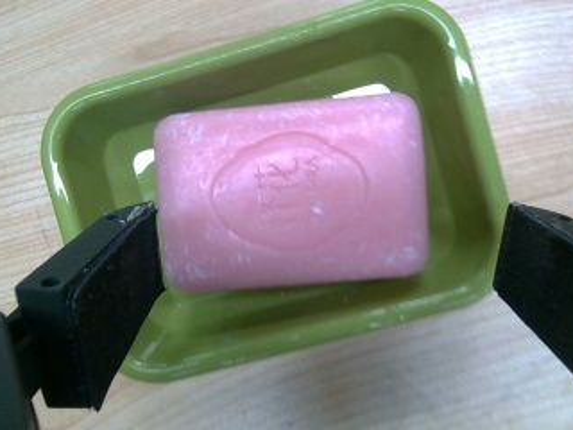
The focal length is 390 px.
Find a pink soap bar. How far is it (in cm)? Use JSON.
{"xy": [292, 178], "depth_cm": 10.5}
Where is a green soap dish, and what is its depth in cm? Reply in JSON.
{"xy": [382, 45], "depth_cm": 12.2}
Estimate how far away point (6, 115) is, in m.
0.154
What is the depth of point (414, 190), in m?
0.107
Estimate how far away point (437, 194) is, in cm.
12.8
